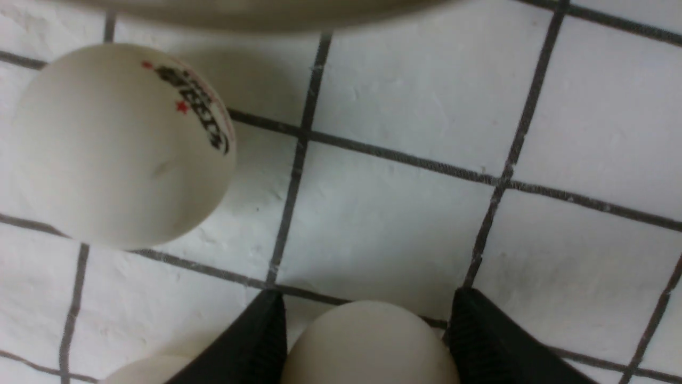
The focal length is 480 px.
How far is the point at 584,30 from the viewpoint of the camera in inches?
4.16

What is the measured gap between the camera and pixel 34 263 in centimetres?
12.4

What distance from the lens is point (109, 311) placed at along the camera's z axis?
126mm

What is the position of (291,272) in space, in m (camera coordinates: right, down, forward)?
(-0.015, 0.018, 0.121)

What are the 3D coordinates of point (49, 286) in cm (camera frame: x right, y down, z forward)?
(-7.8, 2.2, 12.5)

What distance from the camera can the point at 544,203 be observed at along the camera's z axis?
11.5 cm

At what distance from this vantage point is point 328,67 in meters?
0.110

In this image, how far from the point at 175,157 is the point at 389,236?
5.5 cm

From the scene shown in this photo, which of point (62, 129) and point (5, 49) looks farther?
point (5, 49)

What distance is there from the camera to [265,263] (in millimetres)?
121

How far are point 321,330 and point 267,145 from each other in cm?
4.4

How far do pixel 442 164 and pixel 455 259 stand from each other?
24mm

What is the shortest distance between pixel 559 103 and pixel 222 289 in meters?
0.092

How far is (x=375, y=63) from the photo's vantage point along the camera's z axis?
0.109m

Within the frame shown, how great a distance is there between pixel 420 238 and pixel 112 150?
7.0 cm

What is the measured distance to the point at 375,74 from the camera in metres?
0.109

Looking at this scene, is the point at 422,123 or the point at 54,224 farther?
the point at 422,123

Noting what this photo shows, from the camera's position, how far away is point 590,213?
0.378ft

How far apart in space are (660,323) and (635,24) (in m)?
0.072

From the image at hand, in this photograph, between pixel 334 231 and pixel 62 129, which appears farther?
pixel 334 231

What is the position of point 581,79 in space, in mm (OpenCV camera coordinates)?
(51, -27, 108)
